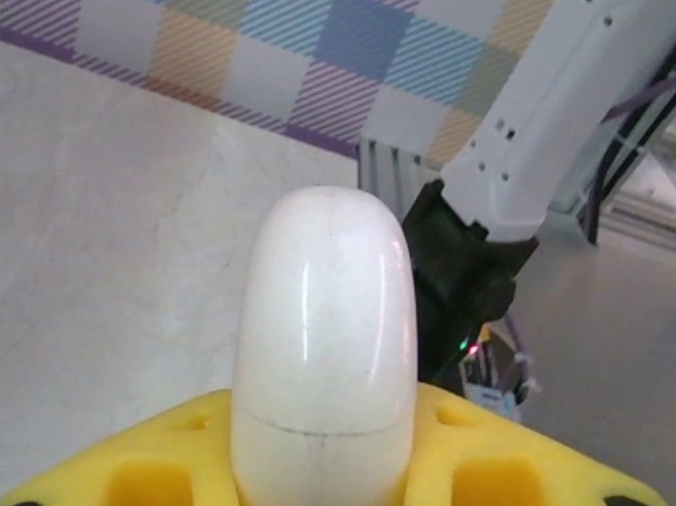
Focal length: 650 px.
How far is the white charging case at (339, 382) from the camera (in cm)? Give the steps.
Actual size ≈ 1.9 cm
Opposite edges: (234, 380), (416, 385)
Apparent size = √((416 - 234)² + (385 - 380)²) = 182 px
Distance from the camera = focal length × actual size / apparent size = 650 × 1.9 / 182 = 6.8 cm
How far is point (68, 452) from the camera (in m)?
0.366
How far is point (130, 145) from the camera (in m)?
0.618
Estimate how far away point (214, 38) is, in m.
0.734
